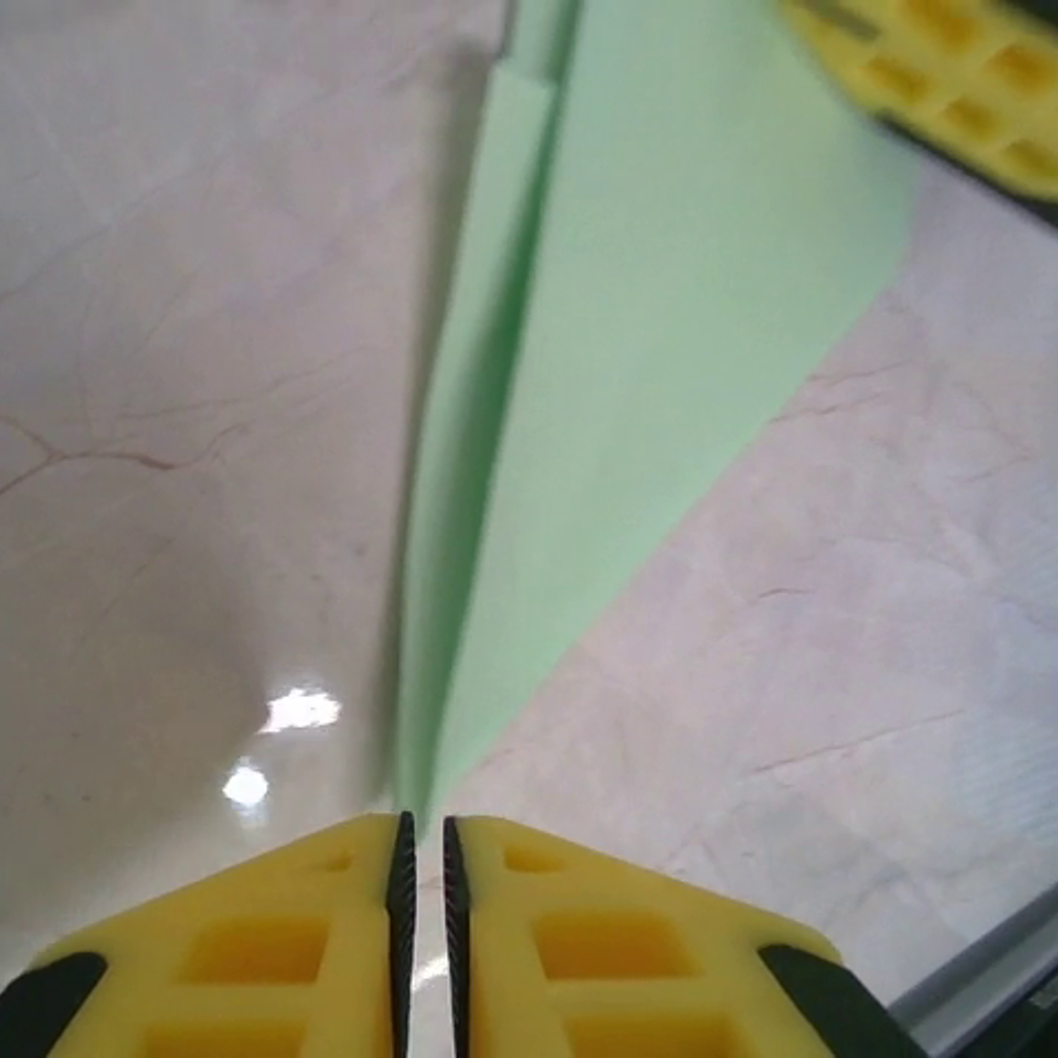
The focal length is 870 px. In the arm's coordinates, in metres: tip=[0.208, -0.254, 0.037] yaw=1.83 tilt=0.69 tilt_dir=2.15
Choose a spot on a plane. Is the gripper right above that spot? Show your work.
Plane: pixel (657, 375)
Where the gripper would land: (322, 778)
Error right in the image: about 0.059 m
Error up in the image: about 0.047 m
Image right, in the arm's axes = (cos(yaw), sin(yaw)) = (cos(1.83), sin(1.83)) = (-0.256, 0.967)
Image up, in the arm's axes = (-sin(yaw), cos(yaw)) = (-0.967, -0.256)
Move = error right * image right + error up * image up = 0.059 * (-0.256, 0.967) + 0.047 * (-0.967, -0.256) = (-0.061, 0.045) m
New position = tip + move = (0.208, -0.254) + (-0.061, 0.045) = (0.147, -0.209) m
Length of the move = sqrt((-0.061)^2 + 0.045^2) = 0.076 m
Lined up (within 0.02 m)? 0.076 >= 0.02, so no
